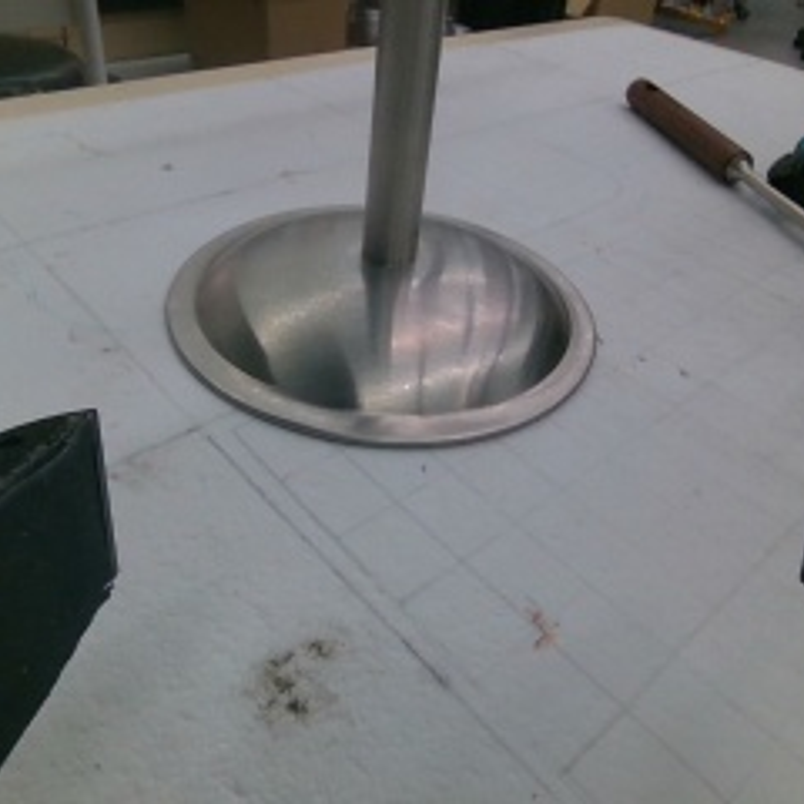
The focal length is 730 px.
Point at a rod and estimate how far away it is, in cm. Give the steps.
Position in the image: (407, 135)
Edges: (373, 130), (430, 135)
Apparent size = sqrt((430 - 373)^2 + (135 - 130)^2) = 57 px
Real size: about 1.8 cm
Depth = focal length * real size / apparent size = 730 * 1.8 / 57 = 23.1 cm
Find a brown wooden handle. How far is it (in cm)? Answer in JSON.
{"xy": [695, 135], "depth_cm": 41.4}
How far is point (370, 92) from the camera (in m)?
0.468
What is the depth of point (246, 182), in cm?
33.9
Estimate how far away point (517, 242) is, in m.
0.299
